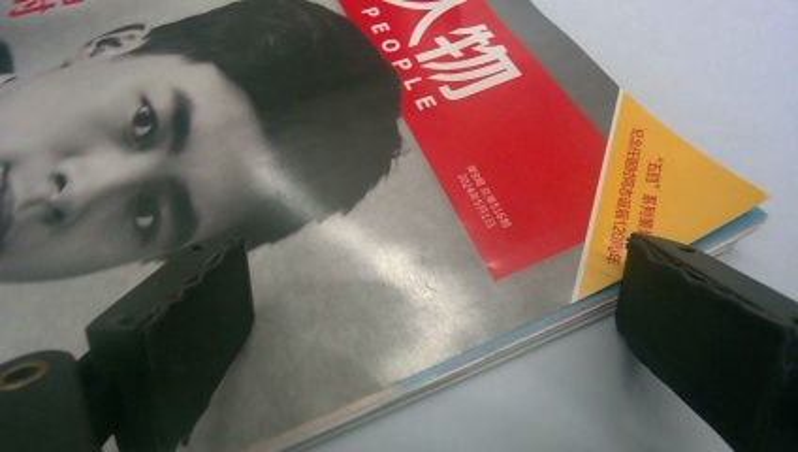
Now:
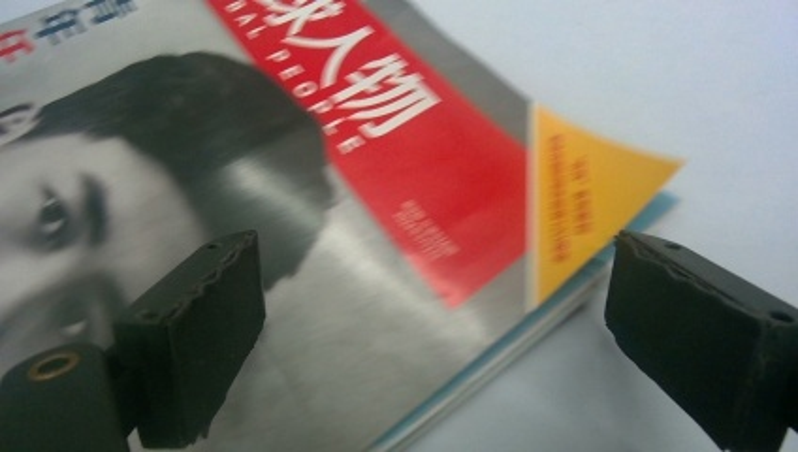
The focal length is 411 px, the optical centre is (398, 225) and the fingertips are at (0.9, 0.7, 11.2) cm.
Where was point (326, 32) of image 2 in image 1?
out of view
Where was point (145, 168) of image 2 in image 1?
[229, 93]
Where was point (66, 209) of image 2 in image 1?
[156, 118]
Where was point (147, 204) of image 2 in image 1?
[225, 124]
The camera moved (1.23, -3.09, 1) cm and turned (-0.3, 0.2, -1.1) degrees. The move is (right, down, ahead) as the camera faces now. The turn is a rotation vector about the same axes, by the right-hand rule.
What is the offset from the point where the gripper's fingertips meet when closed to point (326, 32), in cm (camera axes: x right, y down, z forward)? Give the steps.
In image 1: out of view, so can't triangulate
Depth ≈ 15.8 cm
Right of the camera = (x - centre x) × depth / focal length = (326 - 398) × 15.8 / 411 = -2.8 cm
Down from the camera = (y - centre y) × depth / focal length = (32 - 225) × 15.8 / 411 = -7.4 cm
Offset = (right, down, depth) - fingertips = (-2.8, -7.4, 15.8) - (0.9, 0.7, 11.2) = (-3.7, -8.1, 4.6) cm
Between the fingers? no
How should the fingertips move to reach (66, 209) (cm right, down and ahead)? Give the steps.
In image 1: (156, 118)
Lens distortion: small
With the camera's turn undone = (156, 118) rotated by (0.3, -0.2, 1.1) degrees = (156, 111)
Parallax in y = 111 - 209 = -98 px
Pixels from centre = 111 - 225 = -114 px
Depth = (focal length × move down - pixels from centre × move ahead) / parallax = (411 × (-3.09) - (-114) × 1) / (-98) = (-1269.99 - (-114)) / (-98) = -1155.99 / (-98) = 11.8 cm
Right of the camera = (x - centre x) × depth / focal length = (66 - 398) × 11.8 / 411 = -9.5 cm
Down from the camera = (y - centre y) × depth / focal length = (209 - 225) × 11.8 / 411 = -0.5 cm
Offset = (right, down, depth) - fingertips = (-9.5, -0.5, 11.8) - (0.9, 0.7, 11.2) = (-10.4, -1.2, 0.6) cm
Between the fingers? no
